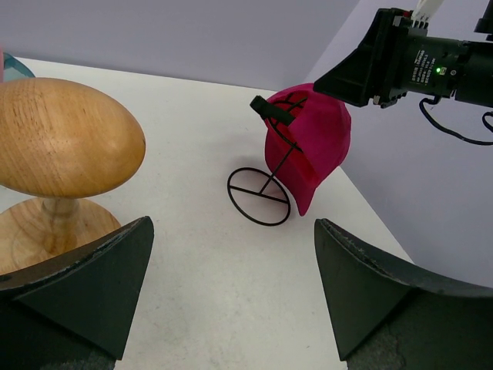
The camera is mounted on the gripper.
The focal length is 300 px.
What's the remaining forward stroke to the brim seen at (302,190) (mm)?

Around 264 millimetres forward.

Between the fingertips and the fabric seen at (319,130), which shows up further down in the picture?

The fingertips are further down in the picture.

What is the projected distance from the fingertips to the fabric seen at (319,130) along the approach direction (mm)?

Looks like 258 millimetres.

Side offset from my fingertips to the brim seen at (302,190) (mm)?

For the brim seen at (302,190): 104 millimetres right.

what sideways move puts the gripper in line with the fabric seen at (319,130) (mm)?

107 millimetres right or so.

